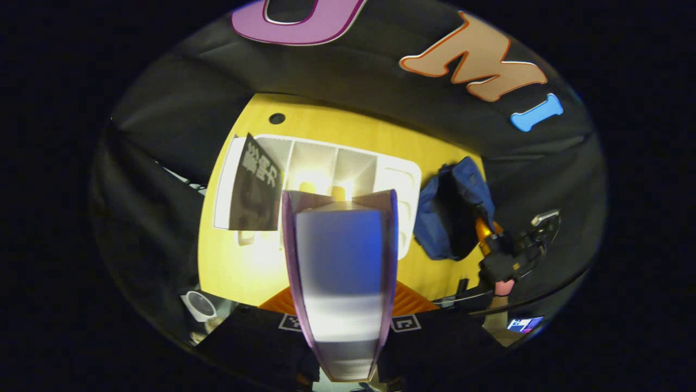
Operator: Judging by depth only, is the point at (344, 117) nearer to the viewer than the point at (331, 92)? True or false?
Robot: False
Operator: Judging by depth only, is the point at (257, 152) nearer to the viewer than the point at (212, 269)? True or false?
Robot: True
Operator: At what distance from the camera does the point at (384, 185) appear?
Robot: 34.2 centimeters
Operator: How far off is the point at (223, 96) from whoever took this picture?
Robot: 35.7 centimeters
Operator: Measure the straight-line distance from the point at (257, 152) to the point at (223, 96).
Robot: 40.2 centimeters
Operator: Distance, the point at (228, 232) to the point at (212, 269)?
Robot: 14.4 centimeters
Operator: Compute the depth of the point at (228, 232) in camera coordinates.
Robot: 37.4 centimeters
